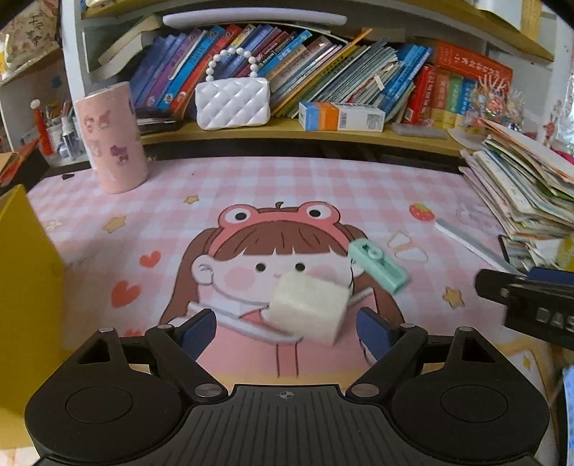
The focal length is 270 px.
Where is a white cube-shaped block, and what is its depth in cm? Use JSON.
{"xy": [307, 309], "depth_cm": 18.4}
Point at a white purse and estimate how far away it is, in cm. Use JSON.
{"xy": [233, 102], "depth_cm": 39.4}
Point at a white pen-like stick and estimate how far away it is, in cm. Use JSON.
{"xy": [248, 324], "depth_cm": 21.2}
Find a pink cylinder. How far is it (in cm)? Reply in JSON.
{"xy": [113, 138], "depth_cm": 30.1}
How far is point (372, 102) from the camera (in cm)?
44.7
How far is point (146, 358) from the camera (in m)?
0.082
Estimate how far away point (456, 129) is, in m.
0.496
